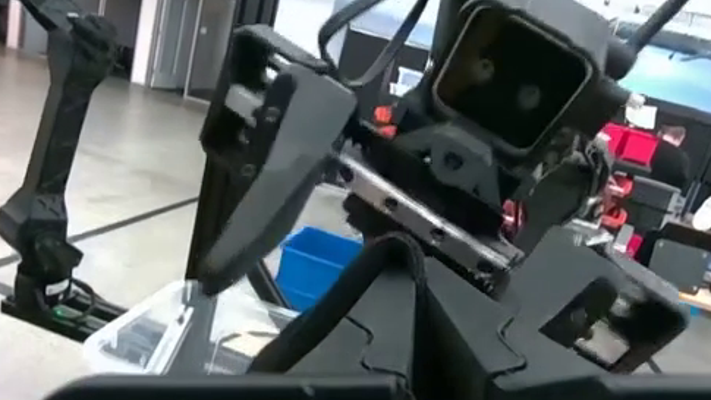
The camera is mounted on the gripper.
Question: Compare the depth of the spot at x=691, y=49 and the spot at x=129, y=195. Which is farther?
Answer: The spot at x=691, y=49 sits farther back.

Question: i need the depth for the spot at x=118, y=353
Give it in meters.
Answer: Its depth is about 0.46 m.

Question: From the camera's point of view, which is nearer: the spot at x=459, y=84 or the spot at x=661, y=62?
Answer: The spot at x=459, y=84 is closest.

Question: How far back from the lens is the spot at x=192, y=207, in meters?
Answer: 3.71 m.

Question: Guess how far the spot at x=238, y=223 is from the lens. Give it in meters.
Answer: Close to 0.12 m.

